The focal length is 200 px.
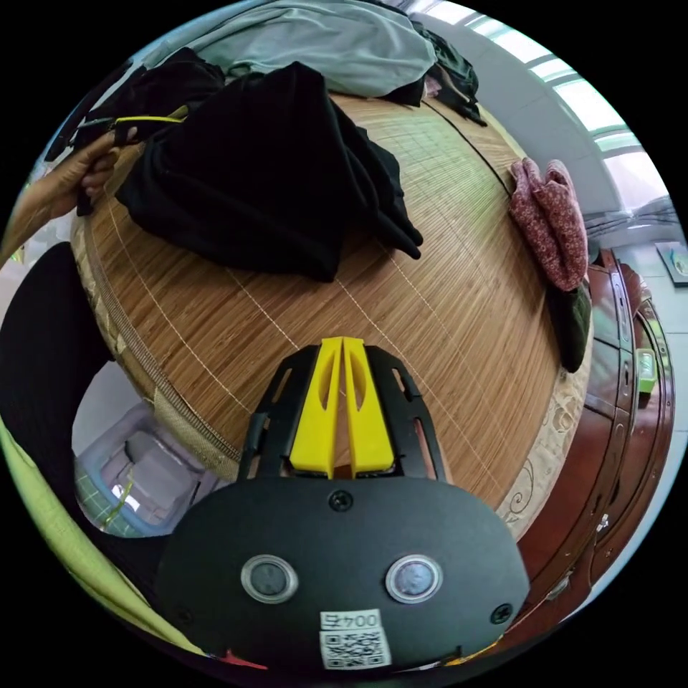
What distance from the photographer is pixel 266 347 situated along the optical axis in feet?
0.527

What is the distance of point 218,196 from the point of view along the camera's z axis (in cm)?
10.0

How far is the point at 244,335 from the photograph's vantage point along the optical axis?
15.5cm

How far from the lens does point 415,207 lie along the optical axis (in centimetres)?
21.6

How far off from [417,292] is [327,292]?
105 millimetres

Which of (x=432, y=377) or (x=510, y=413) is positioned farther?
(x=510, y=413)

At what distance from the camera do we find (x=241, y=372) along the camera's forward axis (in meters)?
0.153

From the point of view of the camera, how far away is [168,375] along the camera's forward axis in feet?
0.433

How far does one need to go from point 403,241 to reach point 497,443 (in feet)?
1.226

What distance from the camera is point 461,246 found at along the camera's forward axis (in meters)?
0.242

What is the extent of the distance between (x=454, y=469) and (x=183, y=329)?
1.220 feet

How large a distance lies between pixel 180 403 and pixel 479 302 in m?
0.382

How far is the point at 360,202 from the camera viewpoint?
0.402ft

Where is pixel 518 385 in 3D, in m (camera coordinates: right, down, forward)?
(0.348, 0.074, 0.301)

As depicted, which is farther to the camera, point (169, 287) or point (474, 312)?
point (474, 312)

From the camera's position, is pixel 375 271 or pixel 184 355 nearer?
pixel 184 355

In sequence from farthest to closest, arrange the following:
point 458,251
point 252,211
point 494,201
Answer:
point 494,201
point 458,251
point 252,211

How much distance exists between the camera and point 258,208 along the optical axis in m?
0.115

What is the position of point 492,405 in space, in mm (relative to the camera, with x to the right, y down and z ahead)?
(246, 95, 266)

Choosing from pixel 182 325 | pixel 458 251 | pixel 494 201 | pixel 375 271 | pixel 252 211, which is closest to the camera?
pixel 252 211

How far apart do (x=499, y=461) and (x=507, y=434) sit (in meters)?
0.059

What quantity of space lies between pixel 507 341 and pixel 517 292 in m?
0.122

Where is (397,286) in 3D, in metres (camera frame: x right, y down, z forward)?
(0.058, -0.067, 0.204)
